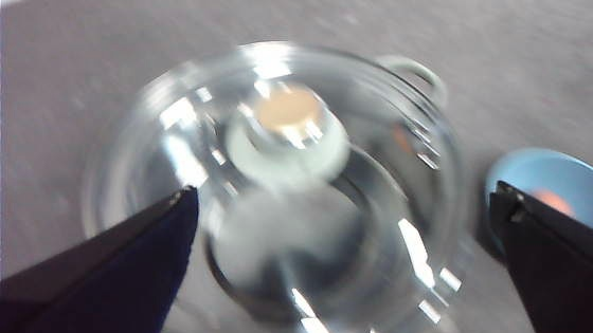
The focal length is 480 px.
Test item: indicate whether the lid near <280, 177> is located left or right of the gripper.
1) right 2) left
2
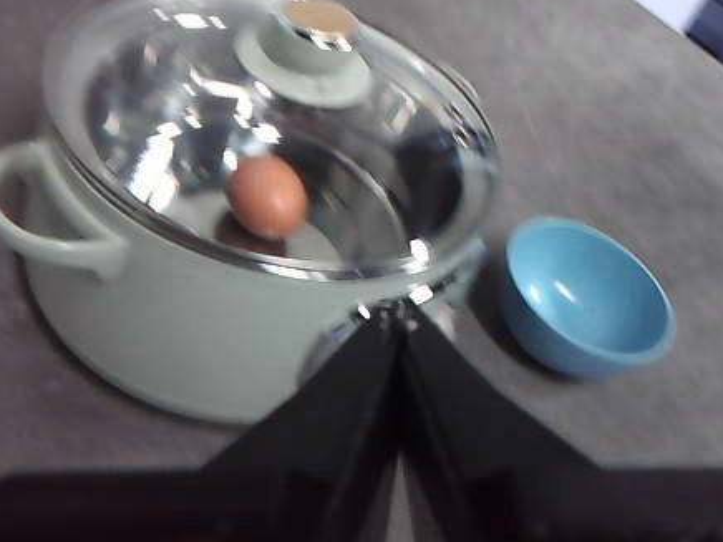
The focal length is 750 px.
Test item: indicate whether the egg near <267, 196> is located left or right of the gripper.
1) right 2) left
2
